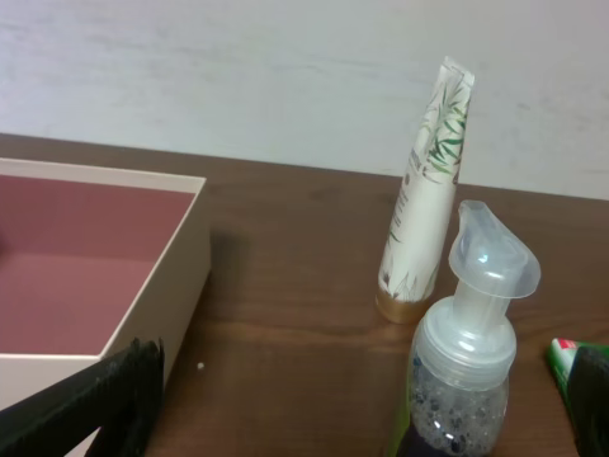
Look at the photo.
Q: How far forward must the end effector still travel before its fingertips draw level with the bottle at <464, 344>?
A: 0.060 meters
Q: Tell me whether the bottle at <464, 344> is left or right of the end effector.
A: right
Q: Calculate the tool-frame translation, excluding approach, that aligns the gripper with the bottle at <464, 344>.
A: right 0.040 meters, down 0.041 meters
